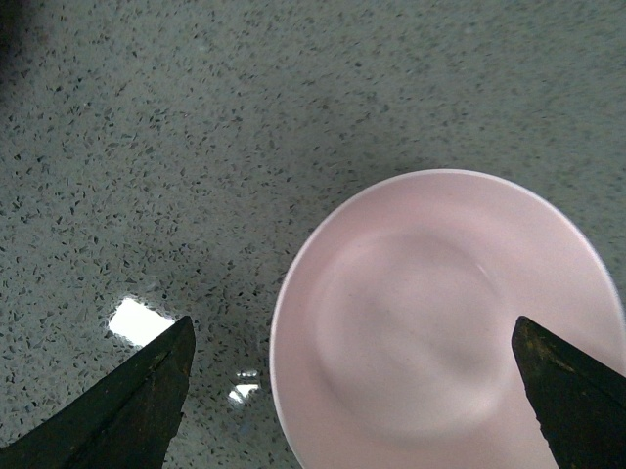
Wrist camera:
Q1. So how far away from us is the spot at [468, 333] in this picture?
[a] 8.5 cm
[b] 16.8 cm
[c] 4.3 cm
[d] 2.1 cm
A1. b

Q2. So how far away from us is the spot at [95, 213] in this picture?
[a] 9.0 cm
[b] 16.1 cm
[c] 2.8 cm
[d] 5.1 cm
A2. b

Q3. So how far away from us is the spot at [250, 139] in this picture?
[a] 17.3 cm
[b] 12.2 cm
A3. a

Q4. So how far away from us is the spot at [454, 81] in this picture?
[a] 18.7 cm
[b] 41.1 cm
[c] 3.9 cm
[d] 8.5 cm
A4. a

